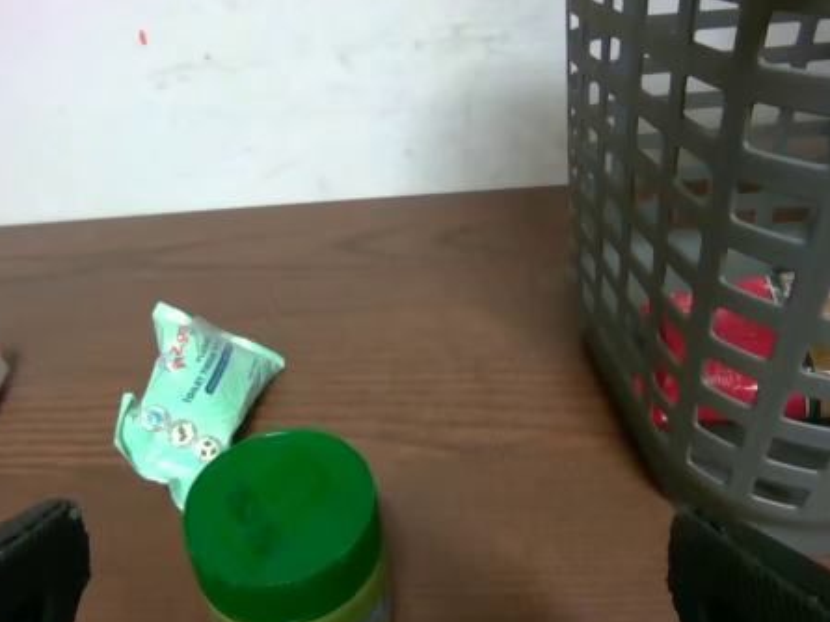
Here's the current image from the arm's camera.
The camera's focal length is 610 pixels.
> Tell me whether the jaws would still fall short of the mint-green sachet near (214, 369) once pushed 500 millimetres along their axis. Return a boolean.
false
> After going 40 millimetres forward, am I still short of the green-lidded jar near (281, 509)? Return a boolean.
true
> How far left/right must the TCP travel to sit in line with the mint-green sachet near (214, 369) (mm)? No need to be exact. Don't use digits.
left: eighty-eight millimetres
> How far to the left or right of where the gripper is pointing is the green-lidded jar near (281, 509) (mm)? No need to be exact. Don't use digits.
left: thirty millimetres
